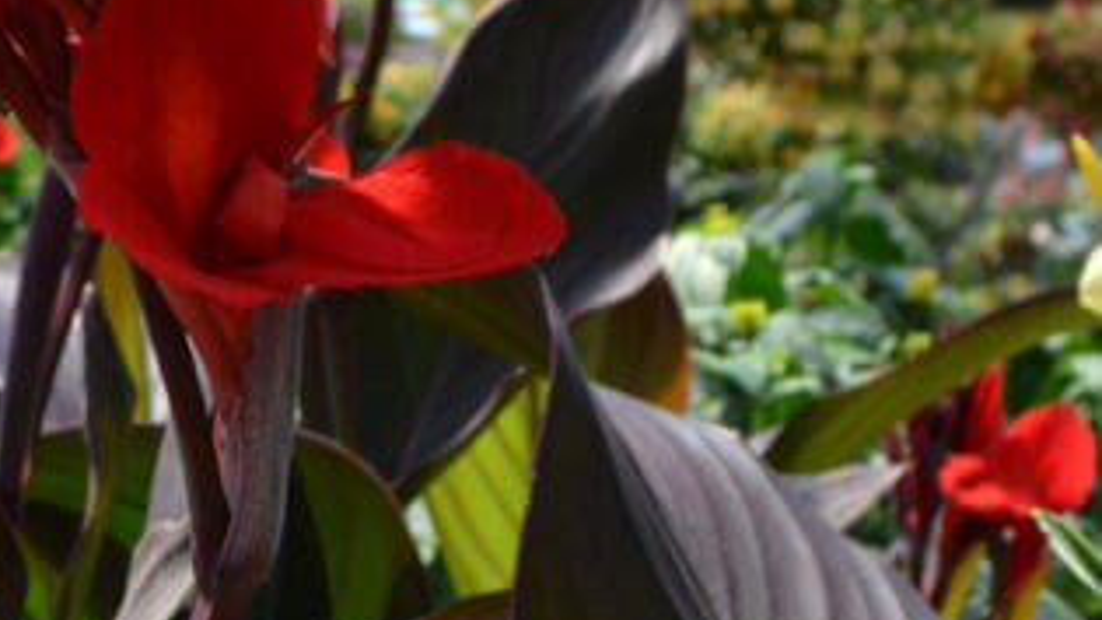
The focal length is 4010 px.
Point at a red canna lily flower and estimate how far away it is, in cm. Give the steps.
Position in the image: (260, 148)
Endpoints: (85, 40), (495, 271)
Apparent size = √((495 - 85)² + (271 - 40)²) = 471 px
True size ≈ 8.6 cm
Depth = focal length · true size / apparent size = 4010 · 8.6 / 471 = 73.2 cm
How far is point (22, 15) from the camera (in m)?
0.789
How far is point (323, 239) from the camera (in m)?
0.735
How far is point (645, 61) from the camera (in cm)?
142.0
